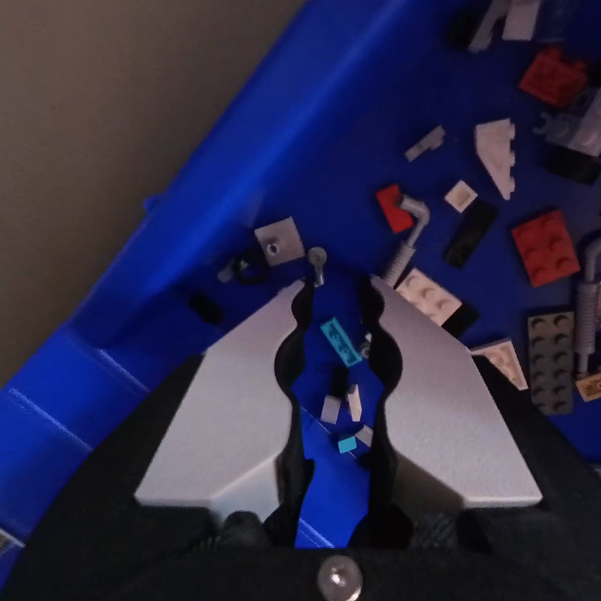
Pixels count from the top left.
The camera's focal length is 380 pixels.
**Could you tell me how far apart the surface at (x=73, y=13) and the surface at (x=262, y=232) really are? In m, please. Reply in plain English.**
They're about 0.099 m apart.

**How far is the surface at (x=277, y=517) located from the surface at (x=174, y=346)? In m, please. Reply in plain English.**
Best guess: 0.079 m.

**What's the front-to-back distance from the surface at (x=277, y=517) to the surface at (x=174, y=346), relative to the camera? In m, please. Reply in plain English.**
0.033 m, approximately.

